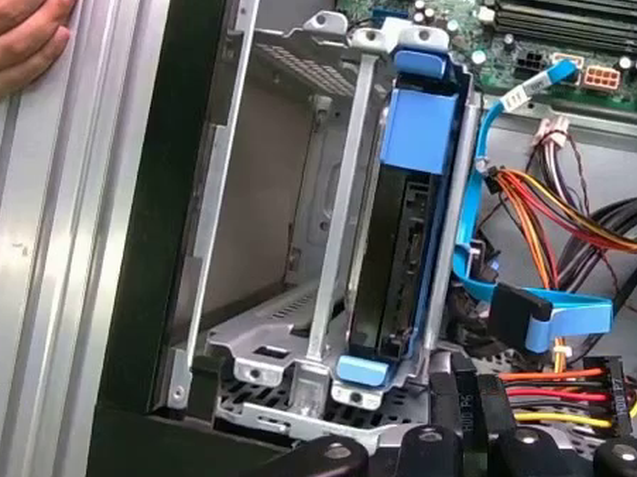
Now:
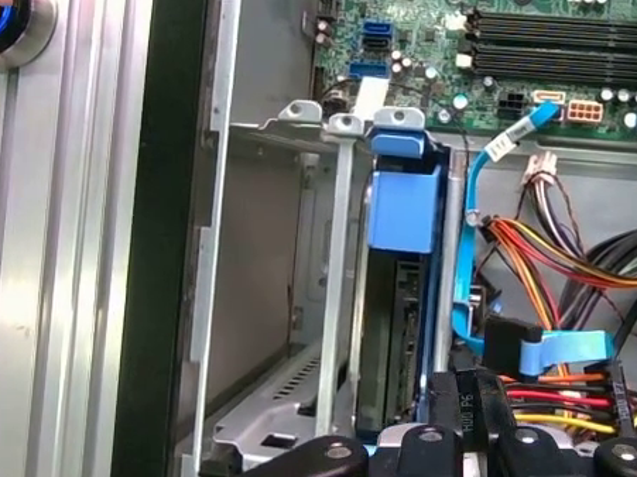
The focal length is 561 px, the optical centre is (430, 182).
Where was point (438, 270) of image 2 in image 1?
[446, 197]
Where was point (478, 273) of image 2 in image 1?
[478, 229]
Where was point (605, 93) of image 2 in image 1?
[623, 62]
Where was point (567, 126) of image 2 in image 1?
[582, 92]
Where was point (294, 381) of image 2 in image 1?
[289, 309]
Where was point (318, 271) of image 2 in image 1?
[320, 215]
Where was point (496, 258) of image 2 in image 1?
[499, 215]
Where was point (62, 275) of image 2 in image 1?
[64, 203]
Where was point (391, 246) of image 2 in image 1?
[403, 163]
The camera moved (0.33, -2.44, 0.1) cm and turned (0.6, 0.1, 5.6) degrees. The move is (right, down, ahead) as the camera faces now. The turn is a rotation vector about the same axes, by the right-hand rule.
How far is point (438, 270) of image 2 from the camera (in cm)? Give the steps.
Match in image 1: (446, 197)
Lens distortion: small
Without the rotation = (446, 197) rotated by (-0.6, -0.1, -5.6) degrees = (447, 201)
Parallax in y = 201 - 270 = -69 px
Pixels from centre = 201 - 182 = 19 px
Depth = (focal length · move down - pixels from centre · move ahead) / parallax = (561 · (-2.44) - 19 · 0.1) / (-69) = (-1368.84 - 1.9) / (-69) = -1370.74 / (-69) = 19.9 cm
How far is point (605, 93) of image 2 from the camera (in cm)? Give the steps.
Match in image 1: (623, 62)
Lens distortion: small
Without the rotation = (623, 62) rotated by (-0.6, -0.1, -5.6) degrees = (609, 50)
Parallax in y = 50 - 93 = -43 px
Pixels from centre = 50 - 182 = -132 px
Depth = (focal length · move down - pixels from centre · move ahead) / parallax = (561 · (-2.44) - (-132) · 0.1) / (-43) = (-1368.84 - (-13.2)) / (-43) = -1355.64 / (-43) = 31.5 cm
